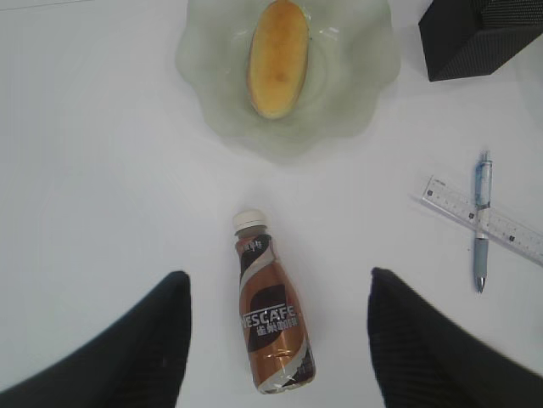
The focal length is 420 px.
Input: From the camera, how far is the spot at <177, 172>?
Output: The picture puts the spot at <177, 172> at a depth of 17.6 in.
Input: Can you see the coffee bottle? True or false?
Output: True.
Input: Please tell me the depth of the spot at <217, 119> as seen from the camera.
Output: The depth of the spot at <217, 119> is 16.3 in.
